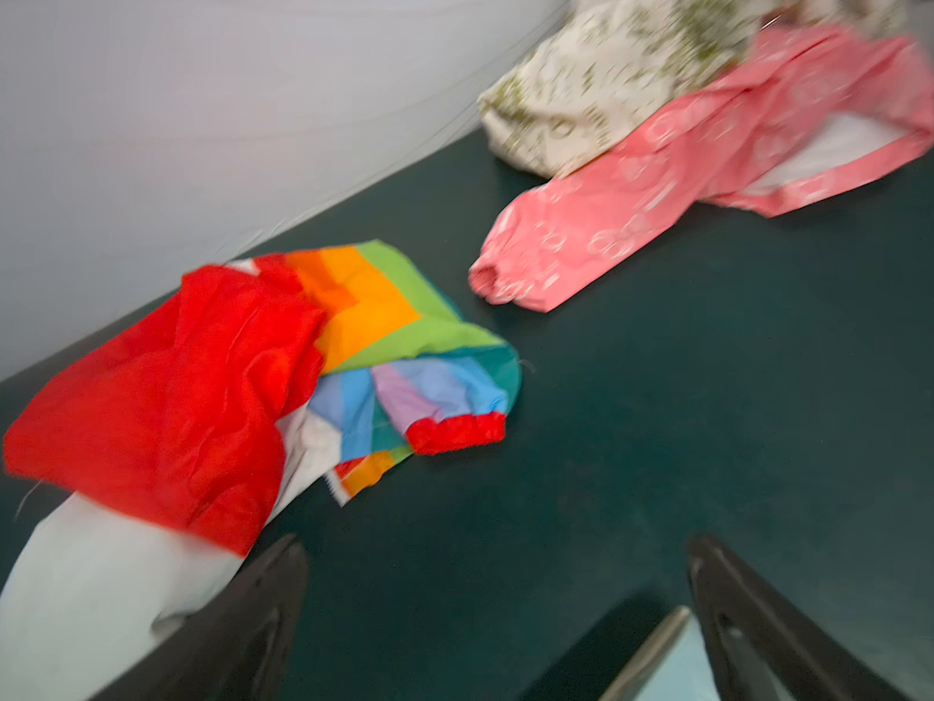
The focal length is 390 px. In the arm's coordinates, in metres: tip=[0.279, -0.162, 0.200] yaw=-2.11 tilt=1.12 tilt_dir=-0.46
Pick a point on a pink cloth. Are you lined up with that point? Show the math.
Pink cloth: at (668, 188)
Spot straight below the gripper: (544, 627)
Gap right in the image: about 0.155 m
Gap up in the image: about 0.339 m
Image right, in the arm's axes = (cos(yaw), sin(yaw)) = (cos(-2.11), sin(-2.11)) = (-0.513, -0.858)
Image up, in the arm's axes = (-sin(yaw), cos(yaw)) = (0.858, -0.513)
Move = gap right * image right + gap up * image up = 0.155 * (-0.513, -0.858) + 0.339 * (0.858, -0.513) = (0.211, -0.307) m
Target = tip + move = (0.279, -0.162) + (0.211, -0.307) = (0.490, -0.469) m
Length of the move = sqrt(0.211^2 + (-0.307)^2) = 0.373 m
Lined up (within 0.02 m)? 0.373 >= 0.02, so no
